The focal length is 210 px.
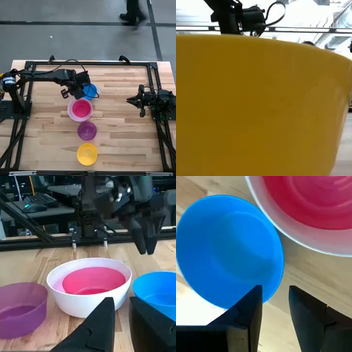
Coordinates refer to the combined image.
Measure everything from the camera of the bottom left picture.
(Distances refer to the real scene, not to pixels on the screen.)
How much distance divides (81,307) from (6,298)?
0.17m

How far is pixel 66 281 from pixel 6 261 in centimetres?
31.9

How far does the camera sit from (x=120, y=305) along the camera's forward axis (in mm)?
372

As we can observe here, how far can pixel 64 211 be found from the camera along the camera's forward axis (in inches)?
43.19

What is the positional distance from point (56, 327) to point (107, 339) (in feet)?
1.03

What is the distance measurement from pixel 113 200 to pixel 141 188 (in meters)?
0.05

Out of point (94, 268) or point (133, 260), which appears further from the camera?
point (133, 260)

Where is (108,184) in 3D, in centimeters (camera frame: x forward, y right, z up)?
(34.8, 3.4, 12.9)

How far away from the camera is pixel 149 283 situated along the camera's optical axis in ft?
1.32

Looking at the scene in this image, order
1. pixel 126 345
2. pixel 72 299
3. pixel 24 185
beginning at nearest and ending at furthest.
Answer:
pixel 126 345
pixel 72 299
pixel 24 185

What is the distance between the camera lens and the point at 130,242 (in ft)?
2.47

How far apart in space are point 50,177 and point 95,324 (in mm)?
3680

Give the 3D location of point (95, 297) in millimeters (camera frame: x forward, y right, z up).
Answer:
(326, 11, -52)

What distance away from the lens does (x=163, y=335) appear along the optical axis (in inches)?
2.50

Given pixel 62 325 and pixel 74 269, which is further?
pixel 74 269

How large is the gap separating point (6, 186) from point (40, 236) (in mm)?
3119

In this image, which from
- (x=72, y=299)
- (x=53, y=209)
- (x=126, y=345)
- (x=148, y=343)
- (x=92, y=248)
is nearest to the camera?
(x=148, y=343)

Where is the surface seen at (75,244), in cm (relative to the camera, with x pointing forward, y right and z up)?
(75.5, -4.0, 6.7)

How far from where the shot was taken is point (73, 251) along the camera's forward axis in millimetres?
717

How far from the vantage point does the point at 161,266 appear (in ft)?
1.81

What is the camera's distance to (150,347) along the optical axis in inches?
2.80

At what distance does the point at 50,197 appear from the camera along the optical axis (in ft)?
4.20

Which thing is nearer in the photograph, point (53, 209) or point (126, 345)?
point (126, 345)
